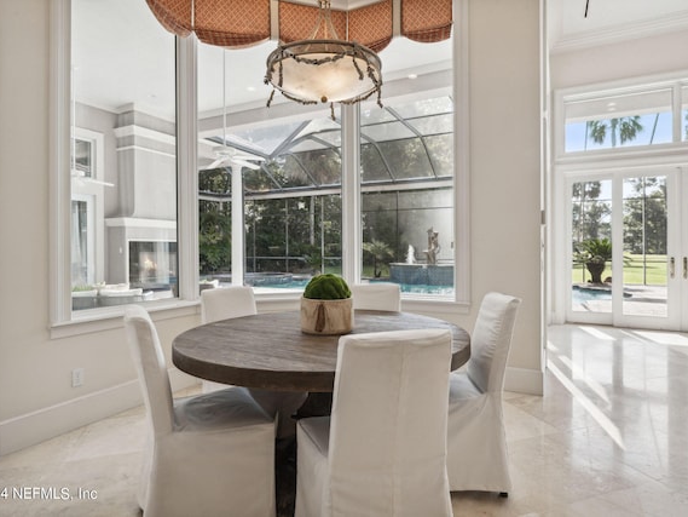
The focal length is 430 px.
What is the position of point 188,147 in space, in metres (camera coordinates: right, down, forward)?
(-1.32, -0.94, 3.62)

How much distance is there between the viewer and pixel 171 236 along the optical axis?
3.58 metres

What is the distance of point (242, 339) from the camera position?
6.42 feet

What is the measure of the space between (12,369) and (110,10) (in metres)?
2.49

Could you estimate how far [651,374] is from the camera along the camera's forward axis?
375 centimetres

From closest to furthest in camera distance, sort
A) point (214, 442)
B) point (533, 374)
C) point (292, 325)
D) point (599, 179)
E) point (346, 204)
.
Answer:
point (214, 442)
point (292, 325)
point (533, 374)
point (346, 204)
point (599, 179)

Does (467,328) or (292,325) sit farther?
(467,328)

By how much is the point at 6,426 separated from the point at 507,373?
3.34m

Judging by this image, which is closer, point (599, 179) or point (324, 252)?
point (324, 252)

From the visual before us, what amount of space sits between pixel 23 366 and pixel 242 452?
5.48ft

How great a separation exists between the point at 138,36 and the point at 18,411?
8.98ft

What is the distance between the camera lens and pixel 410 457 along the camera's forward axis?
1404 mm

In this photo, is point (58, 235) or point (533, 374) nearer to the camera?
point (58, 235)

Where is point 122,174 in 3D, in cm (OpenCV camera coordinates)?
(-166, -63, 323)

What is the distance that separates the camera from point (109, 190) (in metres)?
3.13

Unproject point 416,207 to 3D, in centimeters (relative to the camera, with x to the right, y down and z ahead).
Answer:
(70, -49, 407)

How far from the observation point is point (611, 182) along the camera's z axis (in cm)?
591

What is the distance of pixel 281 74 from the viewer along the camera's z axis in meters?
2.25

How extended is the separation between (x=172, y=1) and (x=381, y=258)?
109 inches

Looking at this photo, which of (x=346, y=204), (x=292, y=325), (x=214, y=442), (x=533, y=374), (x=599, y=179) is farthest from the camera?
(x=599, y=179)

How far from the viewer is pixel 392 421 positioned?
1.36m

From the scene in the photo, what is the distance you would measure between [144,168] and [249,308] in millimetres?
1503

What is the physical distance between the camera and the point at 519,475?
2133mm
